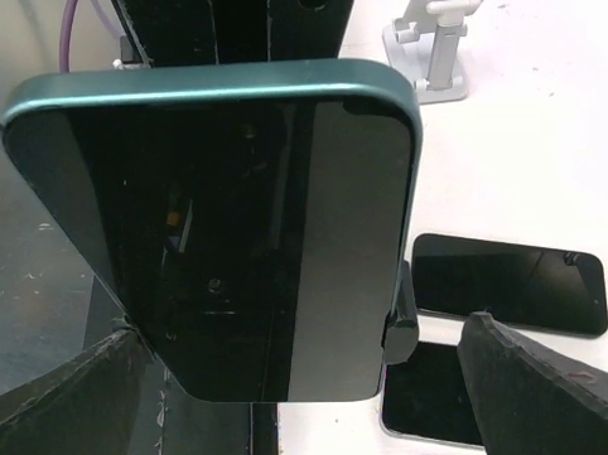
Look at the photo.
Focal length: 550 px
Comparing distances from the fingertips to the phone at (x=223, y=228) and to the spare phones at (x=507, y=282), the shorter one belongs to the phone.
